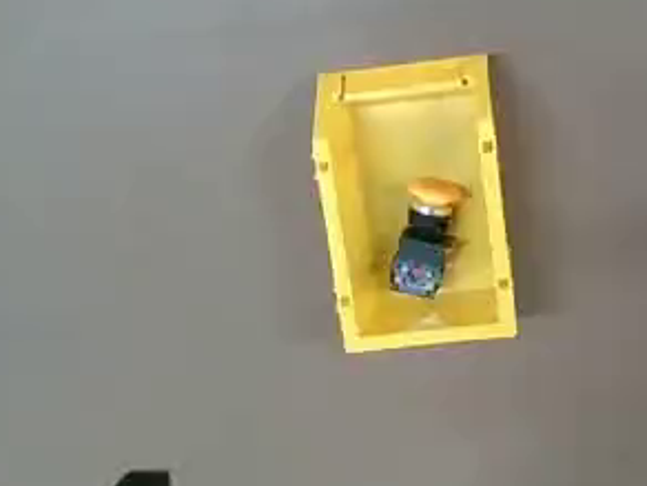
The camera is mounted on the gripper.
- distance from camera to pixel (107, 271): 672 mm
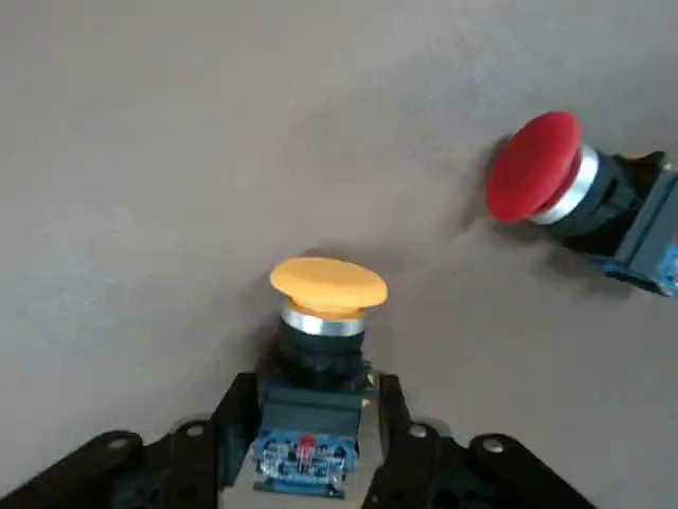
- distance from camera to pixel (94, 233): 147 mm
